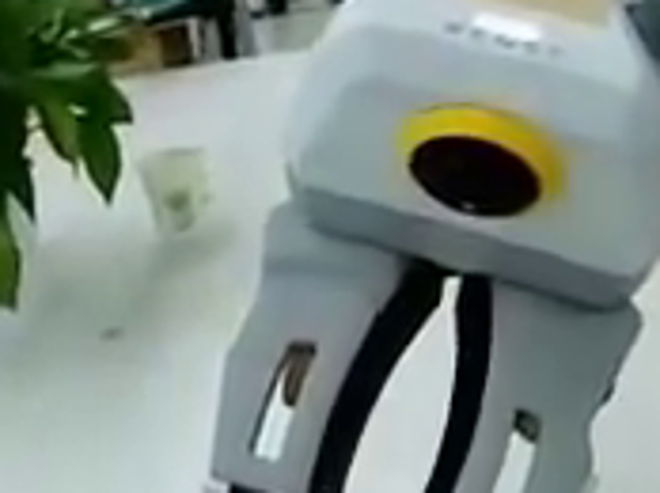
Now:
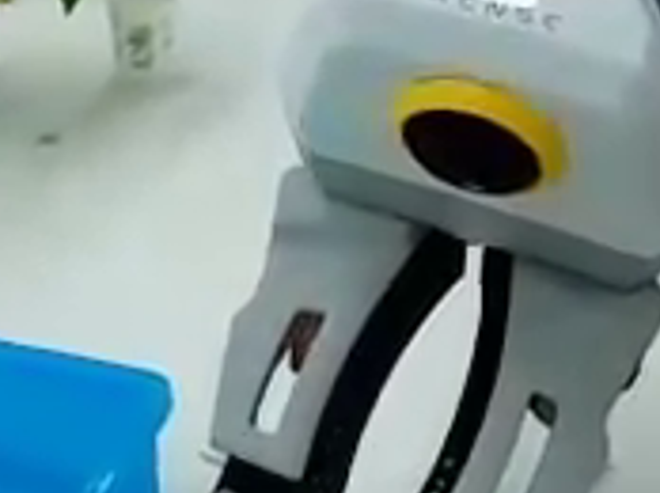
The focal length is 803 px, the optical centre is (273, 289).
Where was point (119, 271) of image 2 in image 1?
hidden
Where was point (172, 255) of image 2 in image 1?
hidden
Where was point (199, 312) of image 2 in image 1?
out of view
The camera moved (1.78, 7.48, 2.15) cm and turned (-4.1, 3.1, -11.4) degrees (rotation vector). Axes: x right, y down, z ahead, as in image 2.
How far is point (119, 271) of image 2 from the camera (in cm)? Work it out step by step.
In image 1: hidden, so can't triangulate
Depth ≈ 42.3 cm
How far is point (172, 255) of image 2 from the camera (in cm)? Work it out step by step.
In image 1: hidden, so can't triangulate
Depth ≈ 43.8 cm
